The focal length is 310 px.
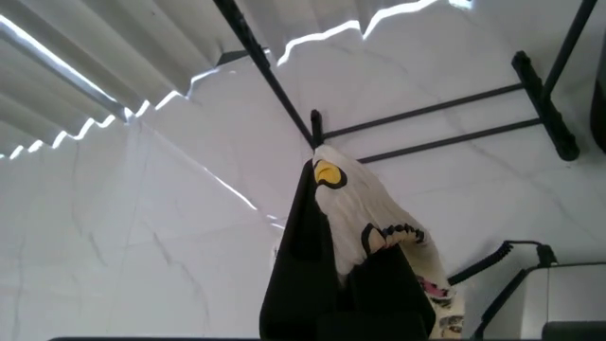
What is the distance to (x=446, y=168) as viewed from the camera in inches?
38.10

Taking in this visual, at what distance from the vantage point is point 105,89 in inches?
59.97

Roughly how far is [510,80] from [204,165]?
3.888 feet

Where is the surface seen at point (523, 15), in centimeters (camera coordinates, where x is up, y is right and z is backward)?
(56.6, 80.0, -110.7)

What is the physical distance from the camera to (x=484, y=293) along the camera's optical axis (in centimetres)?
77.7

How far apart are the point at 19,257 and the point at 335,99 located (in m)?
1.66

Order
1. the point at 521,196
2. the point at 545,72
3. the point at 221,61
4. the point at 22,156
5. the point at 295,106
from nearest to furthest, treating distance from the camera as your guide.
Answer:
the point at 521,196 → the point at 545,72 → the point at 295,106 → the point at 221,61 → the point at 22,156

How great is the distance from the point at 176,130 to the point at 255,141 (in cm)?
46.1

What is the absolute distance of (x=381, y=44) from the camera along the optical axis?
127.7cm

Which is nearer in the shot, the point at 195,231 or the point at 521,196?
the point at 521,196

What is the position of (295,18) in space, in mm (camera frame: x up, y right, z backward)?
(660, -26, -1322)

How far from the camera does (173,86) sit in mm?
1524

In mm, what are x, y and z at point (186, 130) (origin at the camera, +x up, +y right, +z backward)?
(197, -551, -1466)

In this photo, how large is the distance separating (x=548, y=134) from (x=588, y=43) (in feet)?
1.16

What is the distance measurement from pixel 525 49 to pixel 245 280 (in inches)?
48.49

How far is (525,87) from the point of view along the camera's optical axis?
3.236ft

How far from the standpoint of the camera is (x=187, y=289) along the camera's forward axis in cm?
107.1

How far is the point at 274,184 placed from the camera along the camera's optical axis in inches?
45.78

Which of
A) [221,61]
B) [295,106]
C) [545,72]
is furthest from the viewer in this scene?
[221,61]

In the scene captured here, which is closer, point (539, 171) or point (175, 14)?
point (539, 171)

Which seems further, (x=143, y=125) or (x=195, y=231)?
(x=143, y=125)

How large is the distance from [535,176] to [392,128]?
0.44 m

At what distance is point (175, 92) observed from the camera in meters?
1.58
